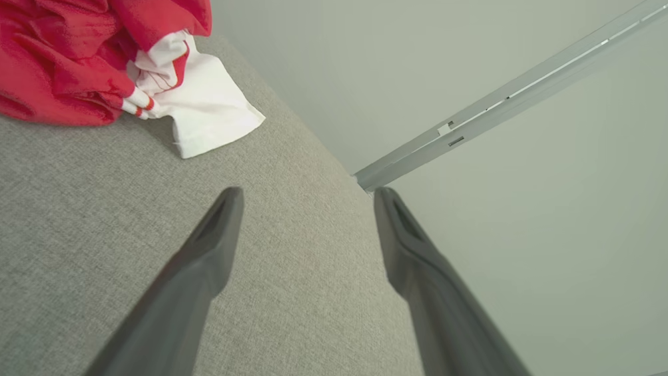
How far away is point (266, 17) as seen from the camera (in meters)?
0.642

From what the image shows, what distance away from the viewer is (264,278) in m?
0.225

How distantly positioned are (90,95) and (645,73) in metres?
0.899

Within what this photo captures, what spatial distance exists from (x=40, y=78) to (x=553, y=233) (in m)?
1.026

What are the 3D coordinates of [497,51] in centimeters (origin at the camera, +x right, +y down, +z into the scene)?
(31.7, -26.5, 65.3)

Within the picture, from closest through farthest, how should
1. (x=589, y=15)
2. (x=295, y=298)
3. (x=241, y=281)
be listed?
(x=241, y=281)
(x=295, y=298)
(x=589, y=15)

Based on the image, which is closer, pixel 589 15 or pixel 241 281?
pixel 241 281

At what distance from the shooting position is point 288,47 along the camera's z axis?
67.4 centimetres

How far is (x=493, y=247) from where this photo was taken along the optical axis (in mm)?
923

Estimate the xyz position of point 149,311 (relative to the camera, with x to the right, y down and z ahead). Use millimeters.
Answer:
(-37, 25, 61)

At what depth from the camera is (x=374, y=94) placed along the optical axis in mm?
718

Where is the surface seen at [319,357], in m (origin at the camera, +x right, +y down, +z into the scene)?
(-0.011, 0.121, 0.234)

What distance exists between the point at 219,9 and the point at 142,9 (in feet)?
1.836

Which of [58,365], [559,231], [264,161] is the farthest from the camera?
[559,231]

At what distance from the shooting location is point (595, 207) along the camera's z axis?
82.0 cm

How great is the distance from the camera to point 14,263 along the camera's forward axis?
119 mm

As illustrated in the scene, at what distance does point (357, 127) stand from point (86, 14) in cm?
64.6

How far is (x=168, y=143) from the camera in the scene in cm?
21.0

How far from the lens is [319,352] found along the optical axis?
0.773ft

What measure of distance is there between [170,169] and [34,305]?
104 mm

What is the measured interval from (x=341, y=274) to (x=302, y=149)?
5.80 inches

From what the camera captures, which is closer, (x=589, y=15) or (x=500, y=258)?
(x=589, y=15)

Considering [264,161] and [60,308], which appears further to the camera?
[264,161]
